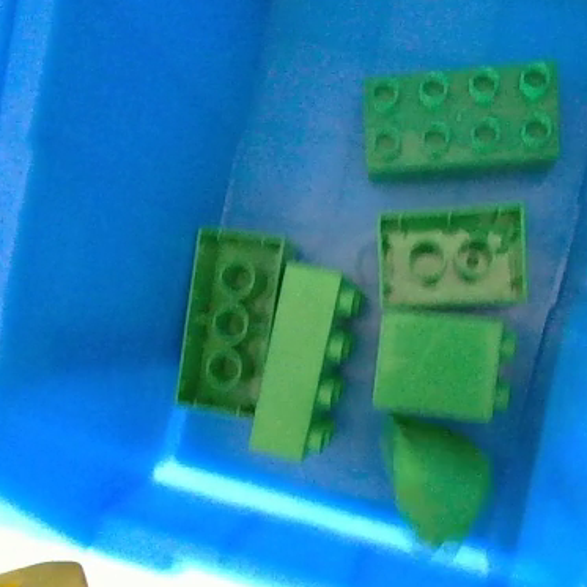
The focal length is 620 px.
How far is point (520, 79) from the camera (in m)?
0.193
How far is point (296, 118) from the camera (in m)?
0.228
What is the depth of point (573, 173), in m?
0.214
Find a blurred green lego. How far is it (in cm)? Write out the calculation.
Position in the image: (435, 476)
Endpoints: (432, 423), (453, 542)
Size in the image = √((453 − 432)² + (542 − 423)²) = 121 px
True size ≈ 3.9 cm
Distance from the camera = focal length × true size ÷ size in the image = 620 × 3.9 ÷ 121 = 20.0 cm
